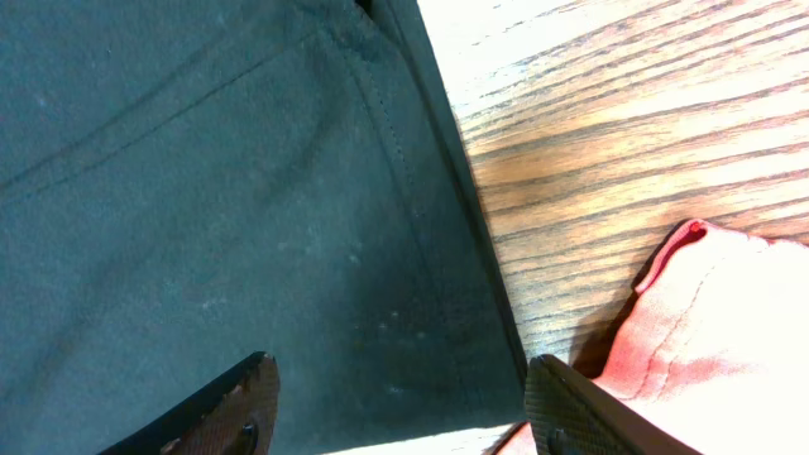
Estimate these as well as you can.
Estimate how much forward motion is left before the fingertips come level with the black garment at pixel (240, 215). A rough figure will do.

Around 7 centimetres.

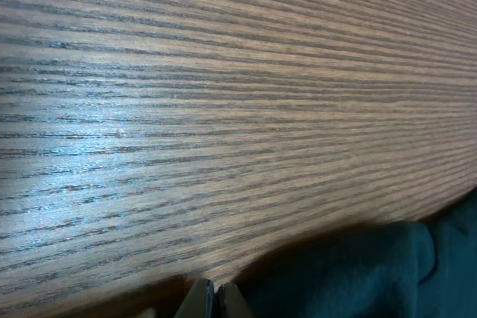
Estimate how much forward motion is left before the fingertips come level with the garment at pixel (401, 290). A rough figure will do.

Around 4 centimetres.

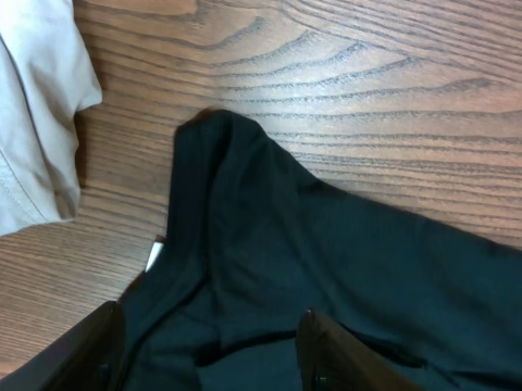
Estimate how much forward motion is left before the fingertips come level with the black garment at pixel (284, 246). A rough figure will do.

Around 13 centimetres.

